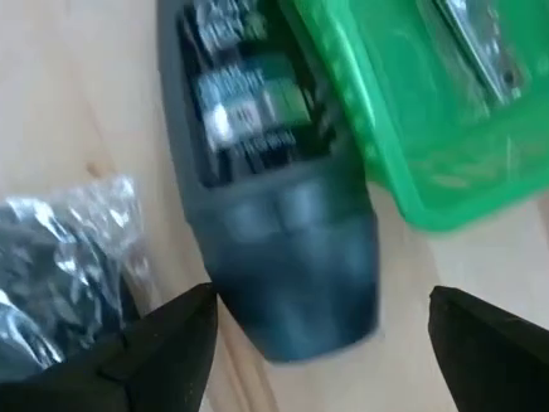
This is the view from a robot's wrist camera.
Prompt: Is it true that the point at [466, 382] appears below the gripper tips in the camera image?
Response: Yes

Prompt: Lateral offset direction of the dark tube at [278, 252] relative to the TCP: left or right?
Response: Left

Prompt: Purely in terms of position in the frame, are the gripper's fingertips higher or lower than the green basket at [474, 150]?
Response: Lower

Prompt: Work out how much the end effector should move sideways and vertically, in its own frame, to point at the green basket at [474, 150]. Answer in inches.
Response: 1.7 in to the right, 1.4 in up

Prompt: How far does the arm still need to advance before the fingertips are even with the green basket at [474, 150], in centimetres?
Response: ~2.2 cm

